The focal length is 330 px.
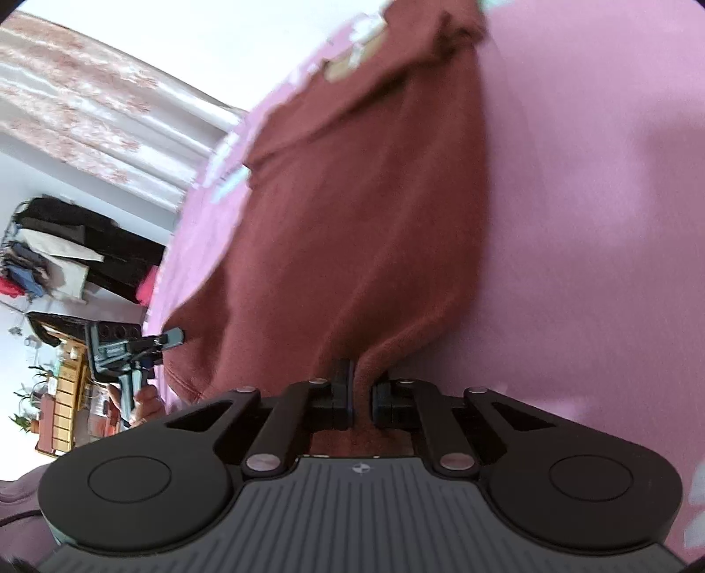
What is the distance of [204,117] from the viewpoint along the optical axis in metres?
0.78

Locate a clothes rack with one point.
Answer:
(57, 247)

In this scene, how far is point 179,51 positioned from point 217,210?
0.41m

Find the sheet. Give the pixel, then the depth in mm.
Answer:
(594,220), 126 mm

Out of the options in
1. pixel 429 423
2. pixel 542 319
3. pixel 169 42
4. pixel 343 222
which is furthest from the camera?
pixel 169 42

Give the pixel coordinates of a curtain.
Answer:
(88, 110)

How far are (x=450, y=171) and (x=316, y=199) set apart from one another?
15.4cm

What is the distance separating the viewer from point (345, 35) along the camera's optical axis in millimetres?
470

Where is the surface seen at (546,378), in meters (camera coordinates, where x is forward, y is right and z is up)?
(0.124, 0.081, -0.038)

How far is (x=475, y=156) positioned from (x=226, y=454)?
201mm

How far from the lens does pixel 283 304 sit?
275 mm

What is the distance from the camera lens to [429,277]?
176 mm

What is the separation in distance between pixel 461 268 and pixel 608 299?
0.08 m

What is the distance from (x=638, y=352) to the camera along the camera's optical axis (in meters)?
0.10

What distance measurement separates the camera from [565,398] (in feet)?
0.38

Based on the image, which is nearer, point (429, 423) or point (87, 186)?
point (429, 423)

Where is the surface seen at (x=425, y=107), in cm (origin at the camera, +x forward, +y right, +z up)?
(23.0, 5.1, 14.6)

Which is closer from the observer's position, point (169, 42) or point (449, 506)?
point (449, 506)

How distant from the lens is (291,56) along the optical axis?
0.55 metres

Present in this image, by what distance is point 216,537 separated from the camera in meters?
0.04
